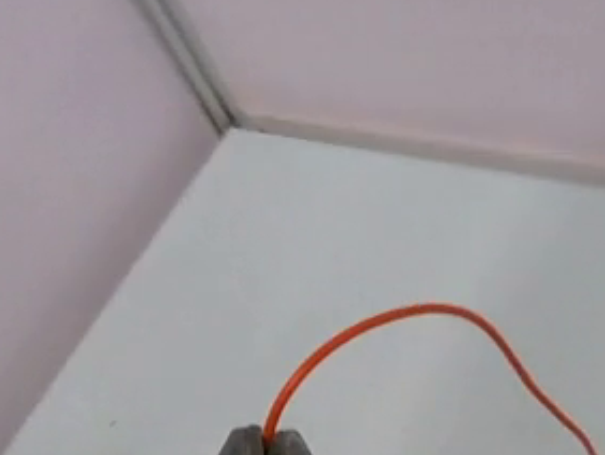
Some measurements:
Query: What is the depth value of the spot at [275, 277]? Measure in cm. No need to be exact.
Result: 85 centimetres.
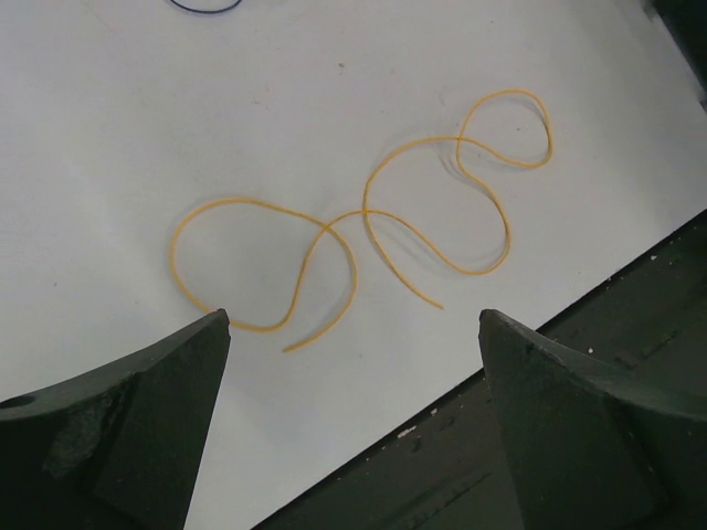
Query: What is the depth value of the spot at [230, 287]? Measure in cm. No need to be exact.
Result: 30 centimetres.
